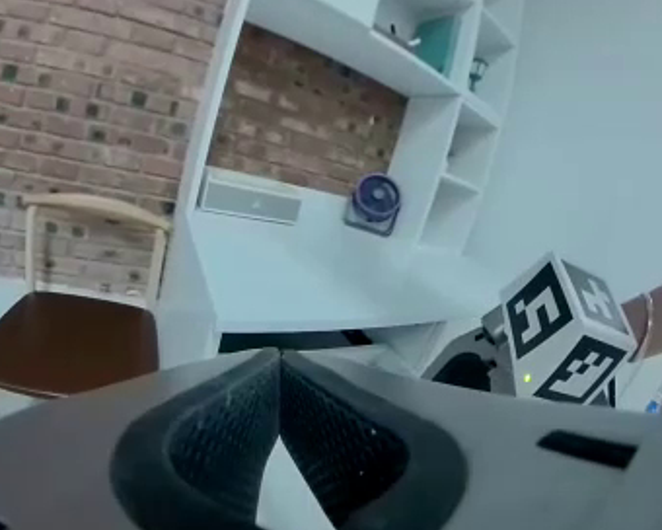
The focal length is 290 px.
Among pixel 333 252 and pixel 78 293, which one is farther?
pixel 78 293

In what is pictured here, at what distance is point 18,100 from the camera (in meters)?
0.415

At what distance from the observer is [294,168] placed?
0.961 metres

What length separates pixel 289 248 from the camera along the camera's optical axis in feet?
1.834

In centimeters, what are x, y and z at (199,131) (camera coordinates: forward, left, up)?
(54.4, 28.0, 28.4)

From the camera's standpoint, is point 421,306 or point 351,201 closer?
point 421,306

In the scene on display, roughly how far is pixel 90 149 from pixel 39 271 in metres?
0.422

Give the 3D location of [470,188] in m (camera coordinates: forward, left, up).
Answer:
(1.032, -0.516, 0.264)

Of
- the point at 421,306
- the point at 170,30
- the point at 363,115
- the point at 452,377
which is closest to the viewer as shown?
the point at 452,377

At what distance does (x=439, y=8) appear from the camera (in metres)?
0.787

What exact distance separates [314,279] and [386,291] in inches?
5.37

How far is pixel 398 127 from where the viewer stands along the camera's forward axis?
1139 mm

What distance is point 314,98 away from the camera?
882 mm

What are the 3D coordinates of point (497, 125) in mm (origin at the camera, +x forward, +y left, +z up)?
(988, -649, 493)

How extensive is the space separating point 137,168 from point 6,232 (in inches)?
17.77

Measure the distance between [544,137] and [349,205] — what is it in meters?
0.776

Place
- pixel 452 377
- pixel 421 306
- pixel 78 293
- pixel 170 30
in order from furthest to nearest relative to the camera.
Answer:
pixel 78 293
pixel 170 30
pixel 421 306
pixel 452 377

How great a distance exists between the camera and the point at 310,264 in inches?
20.34

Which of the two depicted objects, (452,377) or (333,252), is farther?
(333,252)

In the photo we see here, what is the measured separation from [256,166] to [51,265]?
0.725m

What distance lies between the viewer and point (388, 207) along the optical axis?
953 mm

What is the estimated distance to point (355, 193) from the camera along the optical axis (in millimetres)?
943

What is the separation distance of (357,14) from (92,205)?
0.800m
